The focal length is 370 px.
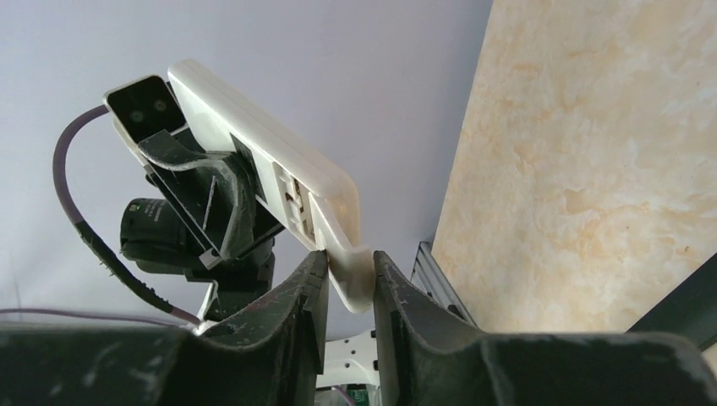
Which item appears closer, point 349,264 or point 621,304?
point 349,264

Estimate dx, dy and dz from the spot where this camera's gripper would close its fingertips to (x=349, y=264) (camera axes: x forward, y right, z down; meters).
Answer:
(-0.020, 0.001, 0.000)

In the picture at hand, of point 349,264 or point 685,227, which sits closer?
point 349,264

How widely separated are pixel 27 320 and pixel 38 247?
18.8 cm

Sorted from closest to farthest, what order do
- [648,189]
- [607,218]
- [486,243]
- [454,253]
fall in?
[648,189], [607,218], [486,243], [454,253]

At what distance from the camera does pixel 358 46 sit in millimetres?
661

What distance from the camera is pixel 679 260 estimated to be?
27.9cm

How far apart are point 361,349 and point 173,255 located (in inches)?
12.32

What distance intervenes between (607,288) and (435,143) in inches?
18.25

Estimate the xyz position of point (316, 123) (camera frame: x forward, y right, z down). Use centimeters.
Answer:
(70.3, -8.1, -15.8)

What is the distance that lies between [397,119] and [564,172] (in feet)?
1.218

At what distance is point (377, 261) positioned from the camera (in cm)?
12.3

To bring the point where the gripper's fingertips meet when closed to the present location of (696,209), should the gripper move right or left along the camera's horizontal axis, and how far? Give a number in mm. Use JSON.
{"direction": "right", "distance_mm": 257}

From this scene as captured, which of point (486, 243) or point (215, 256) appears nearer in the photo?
point (215, 256)

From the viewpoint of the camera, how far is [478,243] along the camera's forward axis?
58.1 centimetres

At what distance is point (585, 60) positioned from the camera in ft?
1.284

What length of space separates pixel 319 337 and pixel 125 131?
0.236 m

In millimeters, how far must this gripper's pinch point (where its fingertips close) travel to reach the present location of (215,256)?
118

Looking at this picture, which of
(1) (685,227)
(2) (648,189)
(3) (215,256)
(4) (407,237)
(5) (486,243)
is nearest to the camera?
(3) (215,256)

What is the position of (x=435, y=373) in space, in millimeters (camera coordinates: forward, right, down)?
(47, 10, 22)

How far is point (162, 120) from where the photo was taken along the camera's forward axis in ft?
0.894

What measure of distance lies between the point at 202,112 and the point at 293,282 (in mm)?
116

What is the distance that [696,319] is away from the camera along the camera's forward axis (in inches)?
9.95

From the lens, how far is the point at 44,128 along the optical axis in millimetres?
640

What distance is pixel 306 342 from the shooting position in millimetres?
84

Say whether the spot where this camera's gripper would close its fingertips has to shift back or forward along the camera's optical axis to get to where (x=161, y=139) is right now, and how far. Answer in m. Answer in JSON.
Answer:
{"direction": "forward", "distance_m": 0.090}

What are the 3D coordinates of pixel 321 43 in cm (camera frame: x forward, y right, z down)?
(65.1, -6.6, -28.9)
